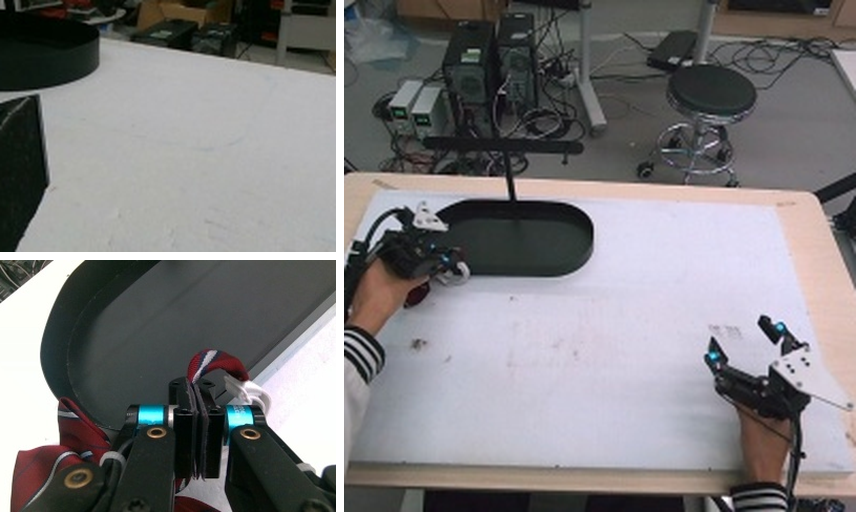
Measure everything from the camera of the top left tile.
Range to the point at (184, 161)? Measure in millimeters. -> 257 mm
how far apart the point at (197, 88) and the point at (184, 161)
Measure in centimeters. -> 12.5 cm
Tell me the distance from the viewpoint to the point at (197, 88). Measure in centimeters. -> 36.8 cm
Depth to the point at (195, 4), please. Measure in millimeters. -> 2768 mm
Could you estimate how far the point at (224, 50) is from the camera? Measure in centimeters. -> 180.0 cm
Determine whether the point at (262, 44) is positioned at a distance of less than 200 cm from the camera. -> no
